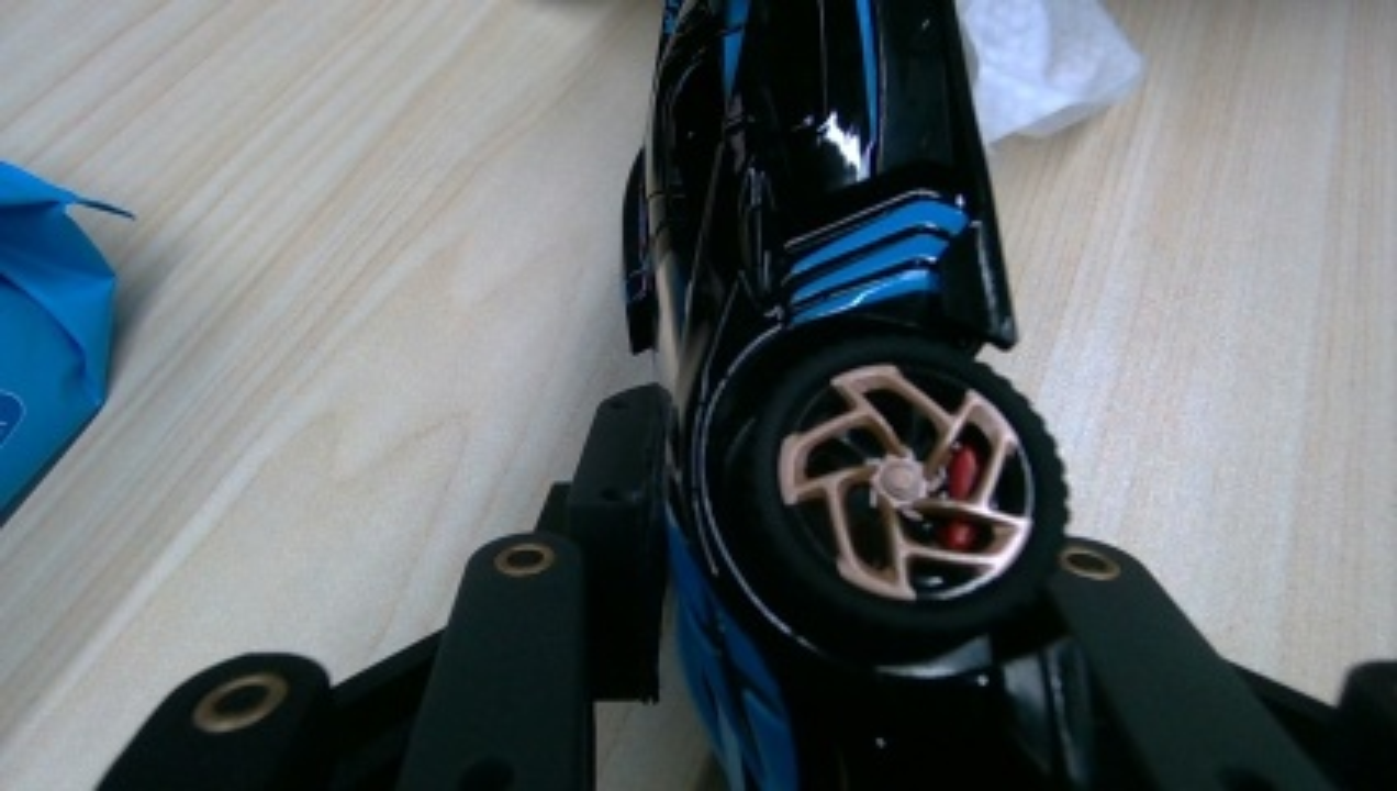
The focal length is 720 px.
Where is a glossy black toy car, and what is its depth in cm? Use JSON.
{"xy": [871, 492], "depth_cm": 6.8}
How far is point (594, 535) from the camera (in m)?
0.07
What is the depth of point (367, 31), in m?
0.17
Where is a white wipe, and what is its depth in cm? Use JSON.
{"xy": [1055, 57], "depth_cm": 14.5}
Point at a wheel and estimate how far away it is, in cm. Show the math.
Pixel: (891, 535)
Edges: (749, 446), (1051, 561)
Apparent size = sqrt((1051 - 749)**2 + (561 - 446)**2) = 323 px
Physical size ~ 2.9 cm
Depth = focal length * physical size / apparent size = 720 * 2.9 / 323 = 6.5 cm
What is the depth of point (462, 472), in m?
0.12
